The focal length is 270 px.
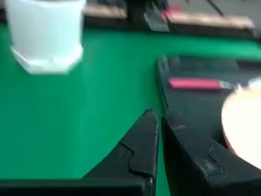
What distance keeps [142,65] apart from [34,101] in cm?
23.1

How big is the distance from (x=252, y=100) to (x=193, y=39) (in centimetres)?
30.6

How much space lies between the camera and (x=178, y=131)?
84 mm

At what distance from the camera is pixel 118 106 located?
1.495 feet

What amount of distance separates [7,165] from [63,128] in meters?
0.089

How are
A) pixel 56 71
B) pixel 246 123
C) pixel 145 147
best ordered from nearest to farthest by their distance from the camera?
pixel 145 147 → pixel 246 123 → pixel 56 71

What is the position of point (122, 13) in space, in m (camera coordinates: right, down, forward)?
(-0.023, -0.234, 0.739)

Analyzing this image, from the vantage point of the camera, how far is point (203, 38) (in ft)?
2.332

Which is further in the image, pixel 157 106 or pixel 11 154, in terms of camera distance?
pixel 157 106

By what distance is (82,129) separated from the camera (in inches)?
16.04

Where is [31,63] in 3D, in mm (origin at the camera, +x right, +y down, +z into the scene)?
(-179, -64, 494)

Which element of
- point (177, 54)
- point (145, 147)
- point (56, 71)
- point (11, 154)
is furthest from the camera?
point (177, 54)

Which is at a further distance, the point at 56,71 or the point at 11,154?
the point at 56,71

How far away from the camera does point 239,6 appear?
13.850 feet

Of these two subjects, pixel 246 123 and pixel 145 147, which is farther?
pixel 246 123

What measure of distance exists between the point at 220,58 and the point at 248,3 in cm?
451.4

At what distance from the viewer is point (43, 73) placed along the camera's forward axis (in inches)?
20.13

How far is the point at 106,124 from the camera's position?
0.418 metres

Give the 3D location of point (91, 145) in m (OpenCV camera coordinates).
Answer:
(-0.053, 0.065, 0.384)

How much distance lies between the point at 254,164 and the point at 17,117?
0.348m

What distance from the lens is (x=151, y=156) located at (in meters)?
0.069

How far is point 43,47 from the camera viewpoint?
47.4cm
